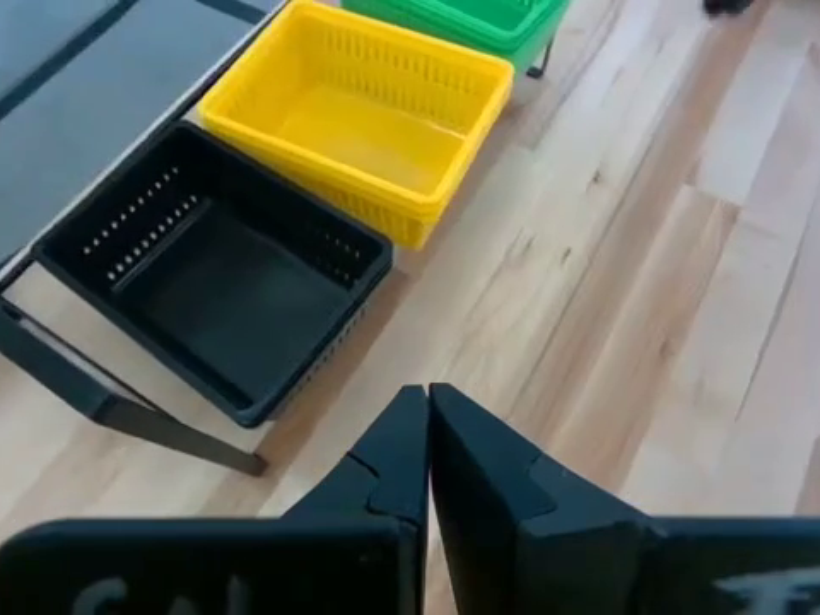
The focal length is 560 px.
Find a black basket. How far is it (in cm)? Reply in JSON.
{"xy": [224, 291], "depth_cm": 34.1}
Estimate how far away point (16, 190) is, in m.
1.565
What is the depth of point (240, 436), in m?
0.334
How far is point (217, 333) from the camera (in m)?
0.332
